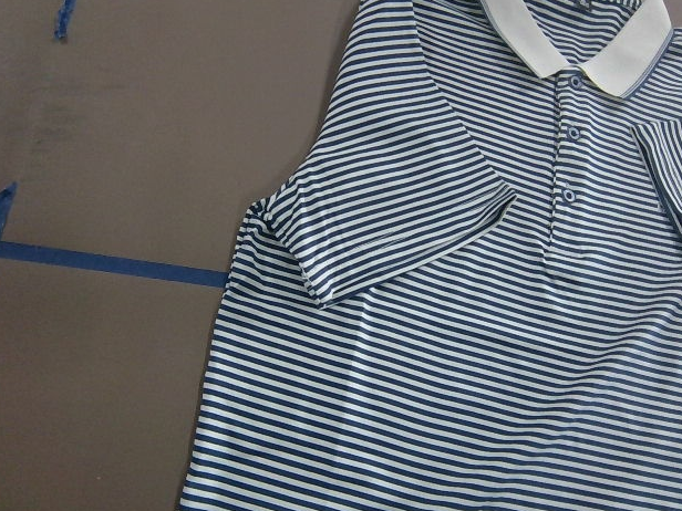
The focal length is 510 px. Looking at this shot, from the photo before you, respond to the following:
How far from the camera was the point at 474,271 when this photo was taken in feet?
1.14

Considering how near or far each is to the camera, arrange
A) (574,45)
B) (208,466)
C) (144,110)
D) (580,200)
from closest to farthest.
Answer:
(208,466) → (144,110) → (580,200) → (574,45)

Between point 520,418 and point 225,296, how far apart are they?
0.20m

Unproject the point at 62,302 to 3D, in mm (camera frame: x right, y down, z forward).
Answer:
(-162, 27, 299)

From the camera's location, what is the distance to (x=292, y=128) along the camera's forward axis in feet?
1.18

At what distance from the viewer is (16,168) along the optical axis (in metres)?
0.32

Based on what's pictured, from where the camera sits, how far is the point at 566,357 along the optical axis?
34.2cm

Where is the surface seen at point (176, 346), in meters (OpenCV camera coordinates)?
(-0.097, 0.054, 0.304)

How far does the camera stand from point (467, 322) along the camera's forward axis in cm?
33.7

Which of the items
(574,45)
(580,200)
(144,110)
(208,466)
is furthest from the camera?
(574,45)

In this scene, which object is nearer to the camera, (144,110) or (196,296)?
(196,296)

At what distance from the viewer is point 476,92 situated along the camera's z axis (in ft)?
1.29

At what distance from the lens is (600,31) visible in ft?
1.43

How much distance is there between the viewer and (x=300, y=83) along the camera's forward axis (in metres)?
0.37

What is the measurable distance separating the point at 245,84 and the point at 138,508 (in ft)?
0.90

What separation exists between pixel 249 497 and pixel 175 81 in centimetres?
26.9

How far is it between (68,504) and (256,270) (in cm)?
16.2

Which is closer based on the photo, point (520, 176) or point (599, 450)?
point (599, 450)

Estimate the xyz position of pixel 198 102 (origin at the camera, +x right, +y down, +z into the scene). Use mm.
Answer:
(-96, -104, 351)

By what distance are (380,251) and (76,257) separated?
0.18m

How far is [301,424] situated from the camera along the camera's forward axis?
30.3 centimetres

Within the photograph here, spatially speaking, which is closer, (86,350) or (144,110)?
(86,350)

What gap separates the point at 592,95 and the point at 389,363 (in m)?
0.28
